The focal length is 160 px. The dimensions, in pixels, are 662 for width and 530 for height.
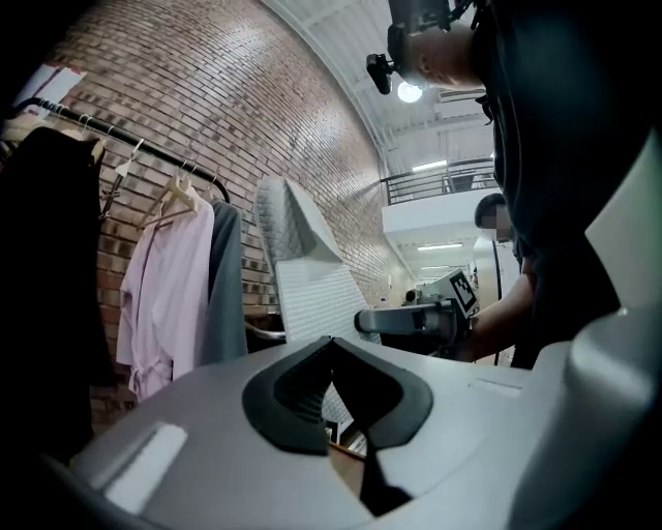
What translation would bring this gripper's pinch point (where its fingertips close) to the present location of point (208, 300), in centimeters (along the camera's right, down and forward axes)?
(-23.3, 1.4, 13.0)

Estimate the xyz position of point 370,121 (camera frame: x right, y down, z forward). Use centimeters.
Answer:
(101.2, -361.7, 307.7)

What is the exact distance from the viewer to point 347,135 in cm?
207.2

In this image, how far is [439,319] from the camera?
6.64 inches

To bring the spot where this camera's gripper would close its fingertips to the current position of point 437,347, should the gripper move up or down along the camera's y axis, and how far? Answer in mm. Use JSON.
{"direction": "down", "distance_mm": 55}

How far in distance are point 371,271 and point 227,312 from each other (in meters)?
2.254

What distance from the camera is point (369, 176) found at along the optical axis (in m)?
2.767

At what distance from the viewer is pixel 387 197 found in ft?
11.104

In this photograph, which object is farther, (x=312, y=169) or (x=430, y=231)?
(x=430, y=231)

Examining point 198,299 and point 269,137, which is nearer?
point 198,299

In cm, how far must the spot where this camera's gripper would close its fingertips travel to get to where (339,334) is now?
3.5

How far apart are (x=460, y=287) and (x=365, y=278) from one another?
1975 millimetres

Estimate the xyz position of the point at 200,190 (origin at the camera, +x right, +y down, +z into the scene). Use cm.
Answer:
(-59.1, -33.1, 54.6)

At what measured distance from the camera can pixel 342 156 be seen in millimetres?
1833

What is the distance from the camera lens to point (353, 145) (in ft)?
7.328

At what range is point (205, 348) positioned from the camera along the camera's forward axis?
0.212 m

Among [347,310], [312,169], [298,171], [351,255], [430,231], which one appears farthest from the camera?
[430,231]

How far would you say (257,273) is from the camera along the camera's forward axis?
79.1cm

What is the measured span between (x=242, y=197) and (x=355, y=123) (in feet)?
10.670

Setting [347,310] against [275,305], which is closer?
[347,310]

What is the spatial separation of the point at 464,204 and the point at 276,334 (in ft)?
11.465

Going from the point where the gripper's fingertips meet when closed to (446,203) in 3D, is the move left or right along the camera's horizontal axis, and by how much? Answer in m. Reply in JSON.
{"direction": "right", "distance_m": 2.201}

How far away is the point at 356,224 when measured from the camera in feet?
6.486

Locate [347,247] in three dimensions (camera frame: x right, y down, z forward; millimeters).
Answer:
(177, -177, 1697)

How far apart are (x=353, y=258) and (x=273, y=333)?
1501 mm

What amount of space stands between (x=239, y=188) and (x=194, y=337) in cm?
77.7

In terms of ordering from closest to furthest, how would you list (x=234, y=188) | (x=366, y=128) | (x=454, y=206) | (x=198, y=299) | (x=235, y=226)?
1. (x=198, y=299)
2. (x=235, y=226)
3. (x=234, y=188)
4. (x=454, y=206)
5. (x=366, y=128)
